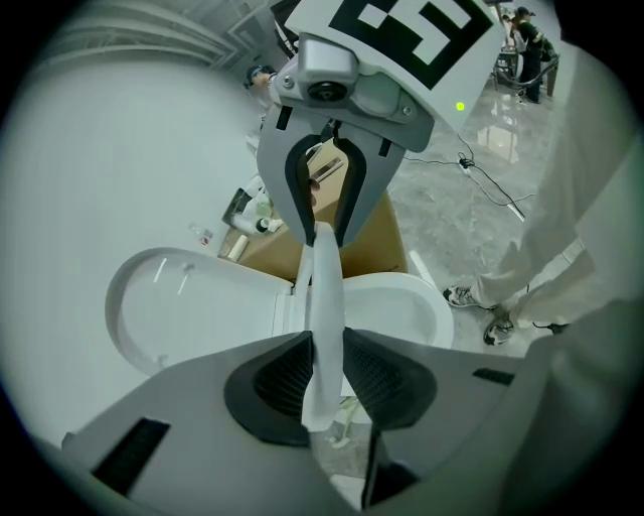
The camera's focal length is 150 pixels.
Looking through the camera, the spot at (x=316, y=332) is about 106 millimetres away.
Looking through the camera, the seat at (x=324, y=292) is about 119 millimetres away.
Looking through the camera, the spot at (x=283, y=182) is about 99 millimetres away.
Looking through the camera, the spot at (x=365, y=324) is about 586 millimetres away.
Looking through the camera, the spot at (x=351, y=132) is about 79 millimetres away.
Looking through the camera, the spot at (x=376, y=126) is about 74 millimetres away.
